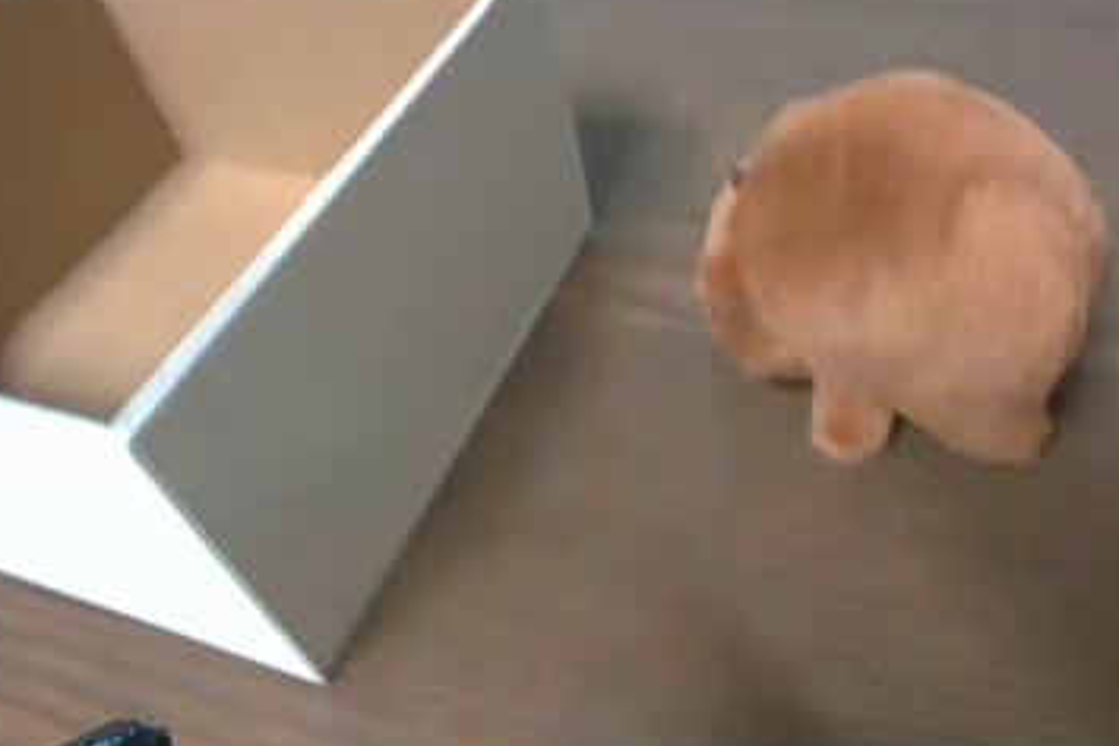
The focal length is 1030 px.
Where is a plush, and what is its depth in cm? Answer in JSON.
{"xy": [902, 241], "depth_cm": 23.9}
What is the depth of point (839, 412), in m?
0.282
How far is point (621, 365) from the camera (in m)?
0.322
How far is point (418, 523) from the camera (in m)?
0.293
